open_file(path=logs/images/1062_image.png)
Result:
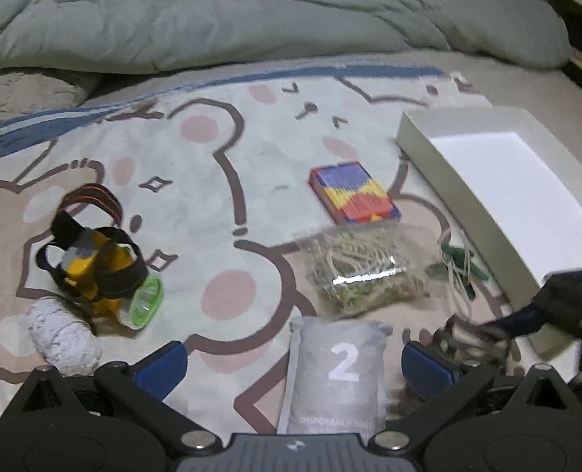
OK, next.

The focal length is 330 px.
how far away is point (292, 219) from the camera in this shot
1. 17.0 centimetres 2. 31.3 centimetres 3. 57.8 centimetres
2

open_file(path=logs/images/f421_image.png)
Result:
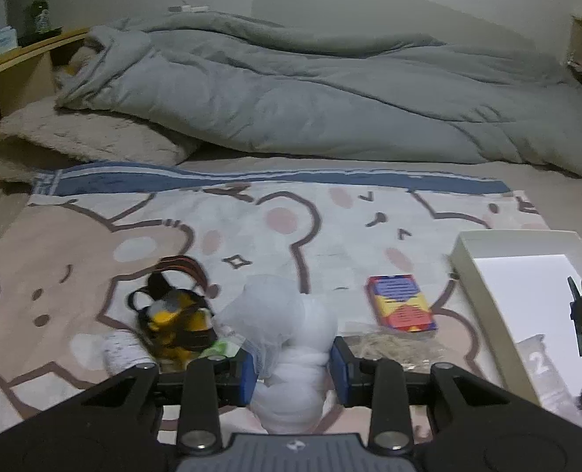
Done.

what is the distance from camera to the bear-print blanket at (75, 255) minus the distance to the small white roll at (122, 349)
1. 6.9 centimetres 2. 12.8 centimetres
2

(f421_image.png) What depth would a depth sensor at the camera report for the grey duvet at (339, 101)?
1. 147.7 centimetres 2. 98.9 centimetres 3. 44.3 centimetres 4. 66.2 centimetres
4

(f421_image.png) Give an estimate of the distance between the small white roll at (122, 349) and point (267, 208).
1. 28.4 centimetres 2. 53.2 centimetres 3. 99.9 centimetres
1

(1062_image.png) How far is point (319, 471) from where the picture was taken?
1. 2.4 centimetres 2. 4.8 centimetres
2

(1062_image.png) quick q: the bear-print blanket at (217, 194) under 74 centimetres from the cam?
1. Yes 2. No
1

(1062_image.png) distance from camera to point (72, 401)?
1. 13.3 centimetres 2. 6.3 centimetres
2

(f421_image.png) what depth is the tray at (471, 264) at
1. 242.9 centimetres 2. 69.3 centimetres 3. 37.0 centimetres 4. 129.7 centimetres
3

